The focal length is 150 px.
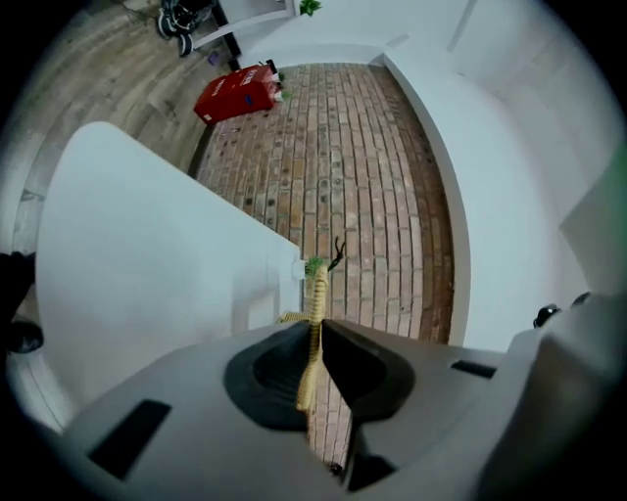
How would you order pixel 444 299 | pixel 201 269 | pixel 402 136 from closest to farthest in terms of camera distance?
pixel 201 269, pixel 444 299, pixel 402 136

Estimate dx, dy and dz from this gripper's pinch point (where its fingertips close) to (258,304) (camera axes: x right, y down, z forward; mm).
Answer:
(-97, 39, 111)

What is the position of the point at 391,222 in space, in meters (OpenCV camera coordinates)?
(0.324, -0.104, 0.570)

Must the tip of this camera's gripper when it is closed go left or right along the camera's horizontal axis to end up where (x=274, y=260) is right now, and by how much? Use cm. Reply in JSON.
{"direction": "left", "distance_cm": 8.9}

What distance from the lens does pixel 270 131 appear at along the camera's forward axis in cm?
66.7

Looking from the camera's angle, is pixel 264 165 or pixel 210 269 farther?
pixel 264 165

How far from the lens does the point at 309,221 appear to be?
1.947 ft

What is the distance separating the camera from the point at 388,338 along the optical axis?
0.224 ft

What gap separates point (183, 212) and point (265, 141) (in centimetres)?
79.6

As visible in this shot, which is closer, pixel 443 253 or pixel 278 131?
pixel 443 253

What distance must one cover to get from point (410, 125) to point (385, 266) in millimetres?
841

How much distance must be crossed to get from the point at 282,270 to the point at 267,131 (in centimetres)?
78.2

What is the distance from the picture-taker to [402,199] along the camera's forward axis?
22.76 inches

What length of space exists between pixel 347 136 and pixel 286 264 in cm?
69.7

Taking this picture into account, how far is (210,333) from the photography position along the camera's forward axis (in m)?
0.114

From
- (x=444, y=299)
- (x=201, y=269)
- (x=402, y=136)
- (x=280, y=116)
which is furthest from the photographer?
(x=280, y=116)

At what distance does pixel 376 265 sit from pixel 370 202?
10.52 inches

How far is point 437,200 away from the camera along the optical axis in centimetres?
56.4

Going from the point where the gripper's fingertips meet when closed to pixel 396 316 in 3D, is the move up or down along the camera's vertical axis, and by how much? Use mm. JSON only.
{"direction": "down", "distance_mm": 230}

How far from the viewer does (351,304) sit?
1.788 ft

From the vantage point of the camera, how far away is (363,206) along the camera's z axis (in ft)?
1.921

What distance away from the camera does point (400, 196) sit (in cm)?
58.1

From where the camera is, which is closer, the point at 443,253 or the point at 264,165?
the point at 443,253

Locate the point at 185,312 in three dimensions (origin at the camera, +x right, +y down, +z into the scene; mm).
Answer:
(-103, 52, 91)

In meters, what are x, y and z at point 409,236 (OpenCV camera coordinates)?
(0.401, -0.047, 0.559)

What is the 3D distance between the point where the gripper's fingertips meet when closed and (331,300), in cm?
47.2

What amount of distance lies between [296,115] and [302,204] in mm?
572
